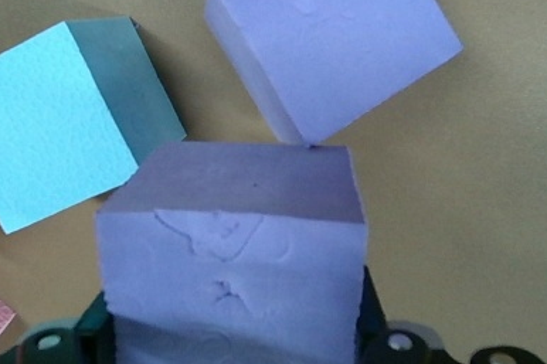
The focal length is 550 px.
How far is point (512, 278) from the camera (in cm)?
25.1
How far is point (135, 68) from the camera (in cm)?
22.7
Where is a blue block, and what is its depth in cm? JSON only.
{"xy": [53, 123], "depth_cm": 19.2}
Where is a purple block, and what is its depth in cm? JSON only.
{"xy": [326, 21], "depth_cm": 17.1}
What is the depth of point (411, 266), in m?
0.254
